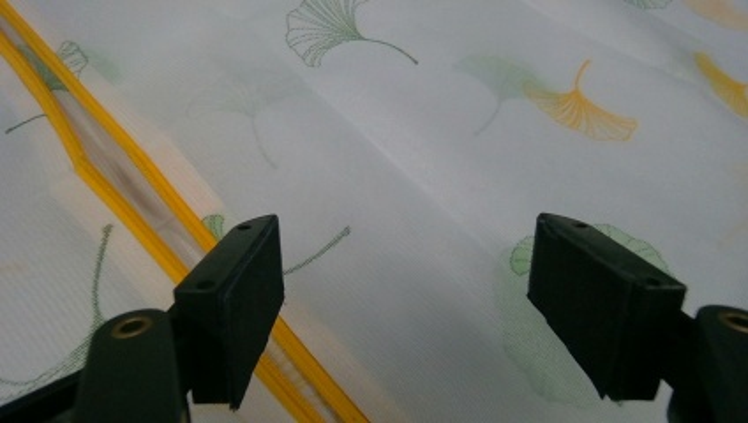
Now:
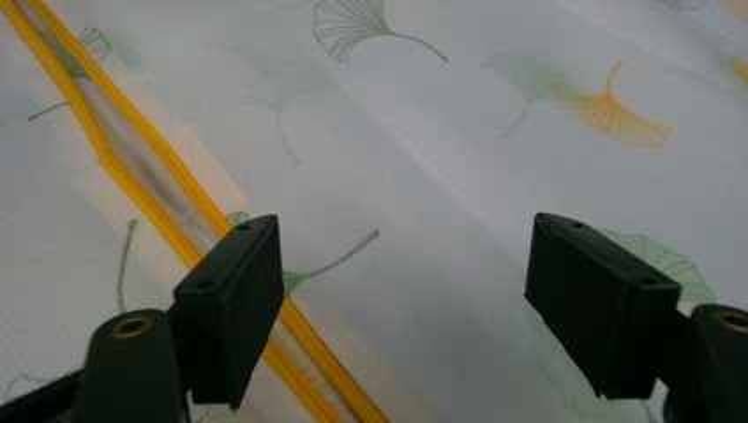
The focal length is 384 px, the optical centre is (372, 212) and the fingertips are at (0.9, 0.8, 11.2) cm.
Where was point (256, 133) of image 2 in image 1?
[231, 139]
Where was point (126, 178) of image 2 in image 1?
[101, 185]
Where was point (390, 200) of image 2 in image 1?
[362, 198]
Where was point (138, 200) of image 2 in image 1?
[114, 205]
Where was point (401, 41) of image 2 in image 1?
[373, 46]
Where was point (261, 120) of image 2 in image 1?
[236, 126]
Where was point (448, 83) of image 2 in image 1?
[420, 85]
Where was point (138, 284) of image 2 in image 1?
[113, 287]
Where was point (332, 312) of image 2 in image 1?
[305, 309]
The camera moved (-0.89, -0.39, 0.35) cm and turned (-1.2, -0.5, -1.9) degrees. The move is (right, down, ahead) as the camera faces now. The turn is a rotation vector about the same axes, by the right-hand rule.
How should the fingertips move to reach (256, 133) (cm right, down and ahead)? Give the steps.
Same point in image 1: (231, 139)
Lens distortion: small
With the camera's turn undone = (231, 139) rotated by (1.2, 0.5, 1.9) degrees = (237, 126)
Shift in x = 237 - 256 = -19 px
Pixels from centre = 237 - 372 = -135 px
Depth = (focal length * move right - pixels from centre * move ahead) / shift = (384 * (-0.89) - (-135) * 0.35) / (-19) = (-341.76 - (-47.25)) / (-19) = -294.51 / (-19) = 15.5 cm
Right of the camera = (x - centre x) * depth / focal length = (256 - 372) * 15.5 / 384 = -4.7 cm
Down from the camera = (y - centre y) * depth / focal length = (133 - 212) * 15.5 / 384 = -3.2 cm
From the fingertips = (right, down, depth) - fingertips = (-4.7, -3.2, 15.5) - (0.9, 0.8, 11.2) = (-5.6, -4.0, 4.3) cm
Would closing now pinch that exact spot? no
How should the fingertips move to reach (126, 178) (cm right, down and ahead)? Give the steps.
Same point in image 1: (101, 185)
Lens distortion: small
With the camera's turn undone = (101, 185) rotated by (1.2, 0.5, 1.9) degrees = (107, 168)
Shift in x = 107 - 126 = -19 px
Pixels from centre = 107 - 372 = -265 px
Depth = (focal length * move right - pixels from centre * move ahead) / shift = (384 * (-0.89) - (-265) * 0.35) / (-19) = (-341.76 - (-92.75)) / (-19) = -249.01 / (-19) = 13.1 cm
Right of the camera = (x - centre x) * depth / focal length = (126 - 372) * 13.1 / 384 = -8.4 cm
Down from the camera = (y - centre y) * depth / focal length = (178 - 212) * 13.1 / 384 = -1.2 cm
From the fingertips = (right, down, depth) - fingertips = (-8.4, -1.2, 13.1) - (0.9, 0.8, 11.2) = (-9.3, -2.0, 1.9) cm
Would closing now pinch that exact spot? no
